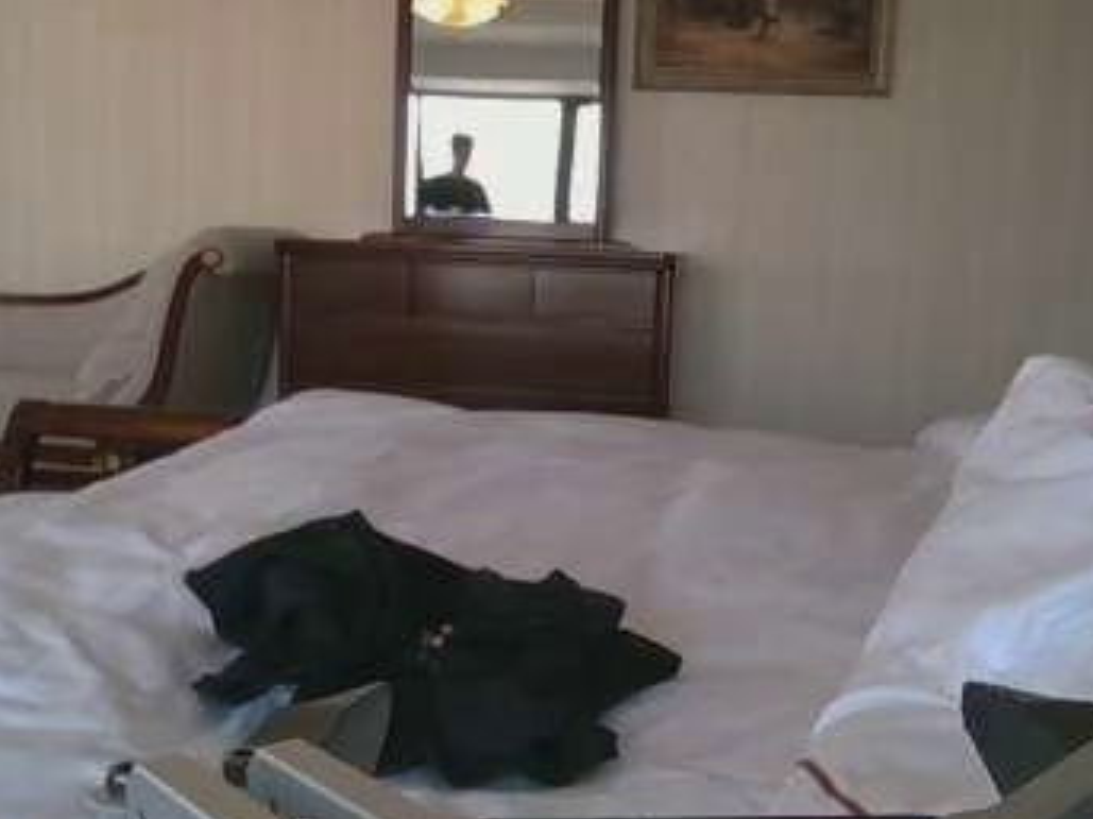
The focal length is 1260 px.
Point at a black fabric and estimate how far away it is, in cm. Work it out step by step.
Position in the image: (501, 667)
Endpoints: (195, 593), (602, 710)
Span in pixels = √((602 - 195)² + (710 - 593)²) = 423 px
Physical span ≈ 28.0 cm
Depth = focal length · physical span / span in pixels = 1260 · 28.0 / 423 = 83.4 cm
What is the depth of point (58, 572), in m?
1.03
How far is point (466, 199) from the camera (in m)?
3.96
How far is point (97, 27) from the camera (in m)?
4.00
